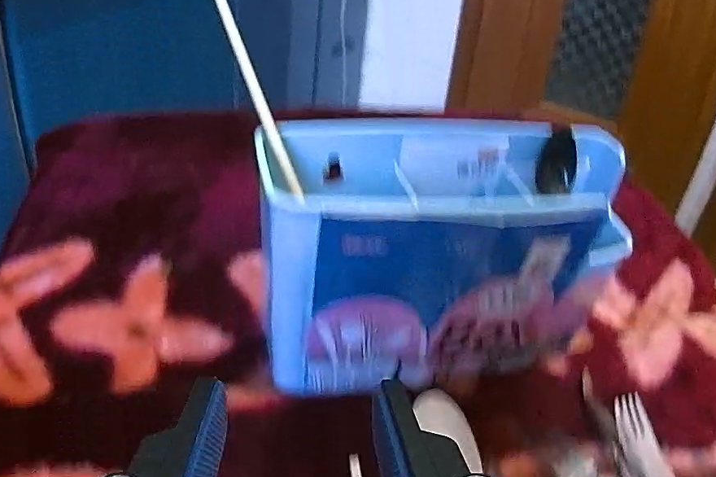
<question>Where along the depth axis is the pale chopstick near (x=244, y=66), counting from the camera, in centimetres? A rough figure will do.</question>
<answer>21 cm</answer>
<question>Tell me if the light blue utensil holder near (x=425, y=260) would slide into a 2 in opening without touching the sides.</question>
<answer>No</answer>
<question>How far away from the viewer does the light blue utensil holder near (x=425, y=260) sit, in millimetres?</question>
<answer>184 mm</answer>
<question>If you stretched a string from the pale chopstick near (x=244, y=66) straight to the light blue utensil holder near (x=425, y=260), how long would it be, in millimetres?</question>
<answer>114 mm</answer>
